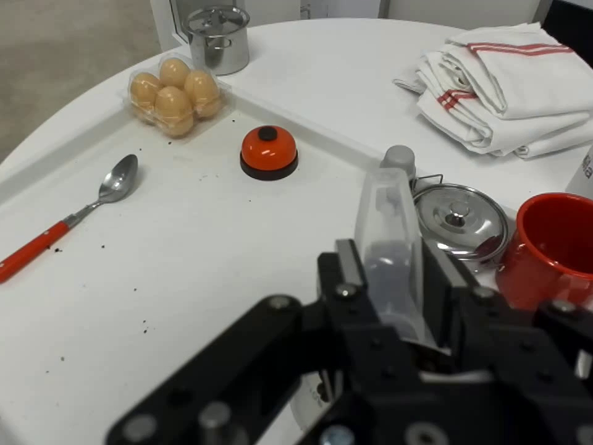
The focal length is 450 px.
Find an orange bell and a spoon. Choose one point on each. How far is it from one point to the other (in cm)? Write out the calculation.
Orange bell: at (269, 152), depth: about 51.0 cm
Spoon: at (63, 219), depth: about 49.7 cm
Offset across the image: about 23.7 cm
Depth offset = 51.0 - 49.7 = 1.3 cm
Total distance = sqrt(offset across the image^2 + depth offset^2) = sqrt(23.7^2 + 1.3^2) = 23.7 cm
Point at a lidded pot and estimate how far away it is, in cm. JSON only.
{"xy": [461, 222], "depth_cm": 42.8}
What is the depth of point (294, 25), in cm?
78.7
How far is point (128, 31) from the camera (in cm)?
245.5
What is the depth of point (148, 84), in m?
0.545
